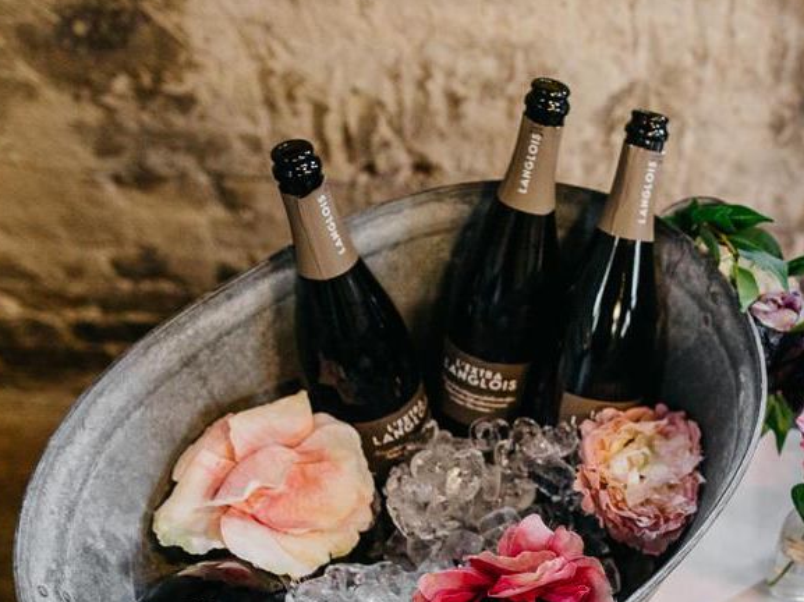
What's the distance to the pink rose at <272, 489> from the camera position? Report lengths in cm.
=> about 97 cm
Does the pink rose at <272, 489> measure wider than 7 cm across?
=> yes
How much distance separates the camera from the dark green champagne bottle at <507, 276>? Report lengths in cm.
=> about 104 cm
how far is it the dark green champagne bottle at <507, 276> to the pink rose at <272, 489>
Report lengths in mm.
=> about 226 mm
